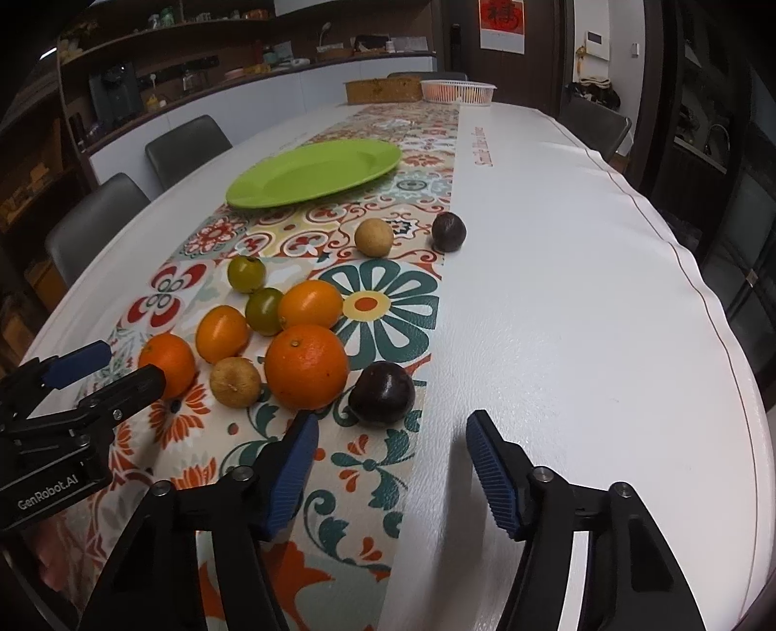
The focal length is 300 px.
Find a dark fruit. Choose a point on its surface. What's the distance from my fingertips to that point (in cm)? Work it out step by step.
Where the fingertips would meet: pixel (395, 416), depth ≈ 12.9 cm
Dark fruit: pixel (383, 390), depth ≈ 12.2 cm
Forward = object depth - fingertip depth = 12.2 - 12.9 = -0.7 cm
Right of the fingertips ≈ -0.5 cm
Down from the fingertips ≈ -1.3 cm
Total distance = √(forward² + right² + down²) = √((-0.7)² + (-0.5)² + (-1.3)²) = 1.6 cm
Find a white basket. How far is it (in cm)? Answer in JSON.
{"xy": [437, 91], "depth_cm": 73.4}
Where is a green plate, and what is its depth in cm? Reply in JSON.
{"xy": [319, 169], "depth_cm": 34.1}
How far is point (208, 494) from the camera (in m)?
0.063
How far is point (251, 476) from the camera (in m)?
0.071
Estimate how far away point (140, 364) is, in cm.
12.9
